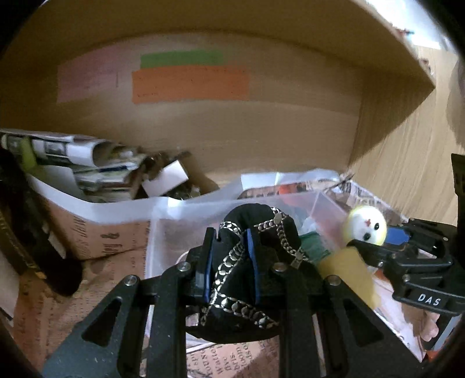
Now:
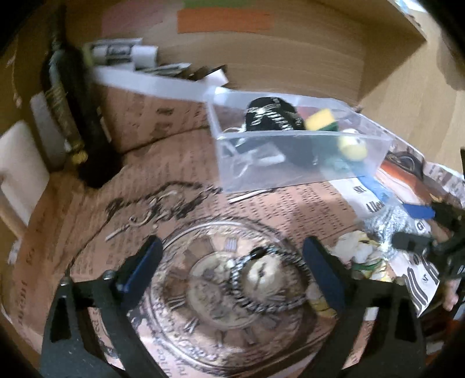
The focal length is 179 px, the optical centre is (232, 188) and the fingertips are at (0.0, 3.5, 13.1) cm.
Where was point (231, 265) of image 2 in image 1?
out of view
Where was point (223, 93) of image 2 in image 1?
[176, 206]
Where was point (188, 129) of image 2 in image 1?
[142, 246]
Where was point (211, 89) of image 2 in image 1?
[162, 202]
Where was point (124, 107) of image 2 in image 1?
[68, 225]
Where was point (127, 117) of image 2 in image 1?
[75, 234]
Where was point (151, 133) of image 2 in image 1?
[103, 251]
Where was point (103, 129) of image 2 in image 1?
[54, 246]
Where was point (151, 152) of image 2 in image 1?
[106, 272]
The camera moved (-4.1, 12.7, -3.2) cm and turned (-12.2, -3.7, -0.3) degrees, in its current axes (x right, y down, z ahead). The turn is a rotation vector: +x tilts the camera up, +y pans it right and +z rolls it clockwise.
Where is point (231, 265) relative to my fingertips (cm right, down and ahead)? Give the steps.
Same point in image 1: out of view, so can't triangulate
Estimated depth ≈ 13.2 cm
Right of the camera ≈ -0.1 cm
Down from the camera ≈ 6.0 cm
From the fingertips = (right, down, depth) − fingertips = (-0.1, 6.0, 13.2) − (0.0, 3.5, 13.1) = (-0.1, 2.5, 0.1) cm
Between the fingers? no
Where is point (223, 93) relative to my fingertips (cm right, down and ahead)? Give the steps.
Same point in image 1: (176, 206)
Lens distortion: too large to triangulate
Estimated depth ≈ 25.8 cm
Right of the camera ≈ -1.6 cm
Down from the camera ≈ -15.2 cm
From the fingertips = (right, down, depth) − fingertips = (-1.6, -15.2, 25.8) − (0.0, 3.5, 13.1) = (-1.6, -18.7, 12.7) cm
Between the fingers? no
